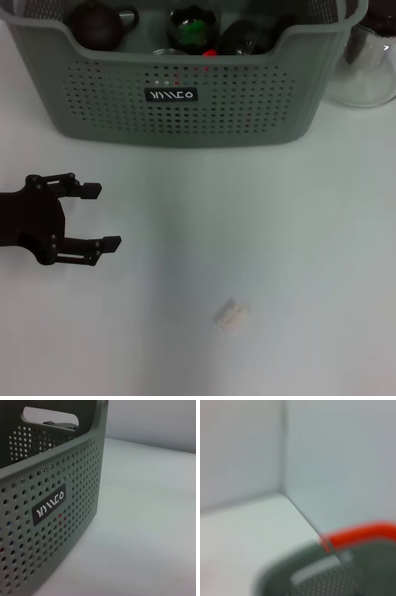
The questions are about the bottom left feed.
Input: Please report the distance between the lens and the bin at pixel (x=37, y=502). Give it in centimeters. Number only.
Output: 23.0
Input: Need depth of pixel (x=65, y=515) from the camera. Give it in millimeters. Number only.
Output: 289
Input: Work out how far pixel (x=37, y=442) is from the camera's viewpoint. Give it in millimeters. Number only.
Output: 442
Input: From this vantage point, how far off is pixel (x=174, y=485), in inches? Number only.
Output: 21.7
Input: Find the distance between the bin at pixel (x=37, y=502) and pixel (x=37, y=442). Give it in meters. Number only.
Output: 0.241
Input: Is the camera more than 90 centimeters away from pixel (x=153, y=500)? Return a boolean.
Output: False
